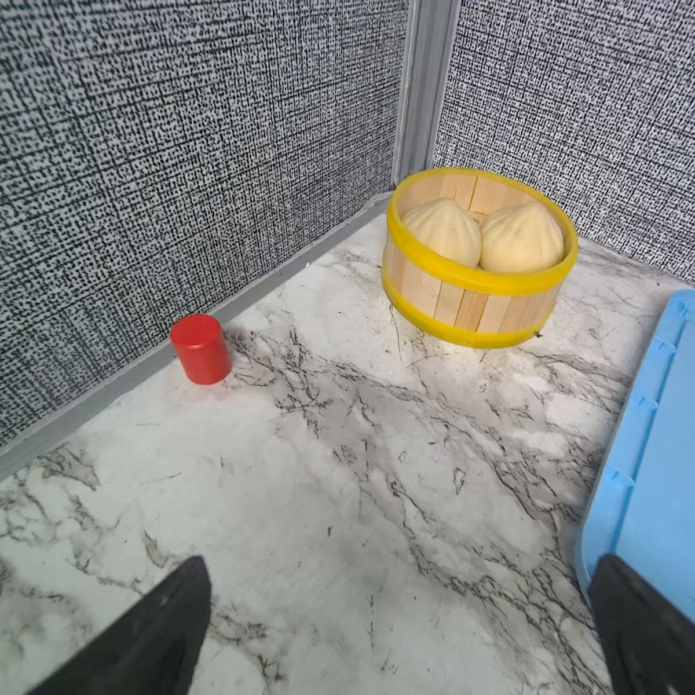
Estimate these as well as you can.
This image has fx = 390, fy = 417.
From the camera's own point of view, is the red cup at (194, 334) toward its right or left?

left

Would the NumPy slice img[:, img.shape[1] // 2:] include the red cup at (194, 334)?

no

